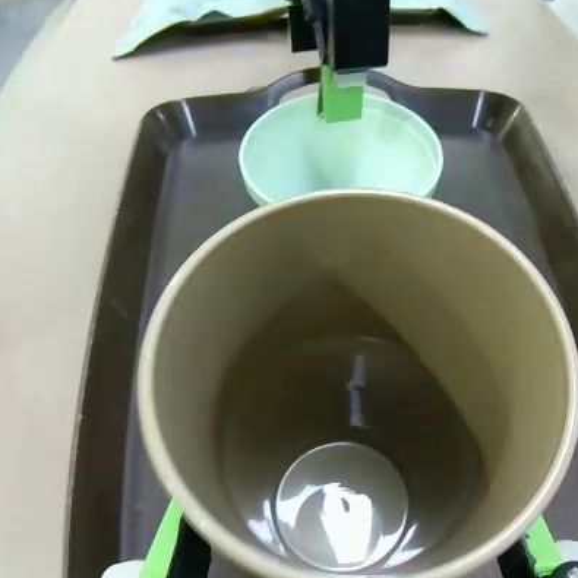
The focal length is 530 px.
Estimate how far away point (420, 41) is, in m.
0.457
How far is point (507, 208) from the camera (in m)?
0.338
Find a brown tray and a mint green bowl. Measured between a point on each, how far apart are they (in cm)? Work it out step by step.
Brown tray: at (185, 192), depth ~ 34.5 cm
Mint green bowl: at (294, 155), depth ~ 31.8 cm
Gap in the image plane ~ 7.8 cm
Depth gap = 34.5 - 31.8 = 2.7 cm
Total distance = sqrt(gap in the image plane**2 + depth gap**2) = sqrt(7.8**2 + 2.7**2) = 8.3 cm
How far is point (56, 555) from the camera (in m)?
0.222
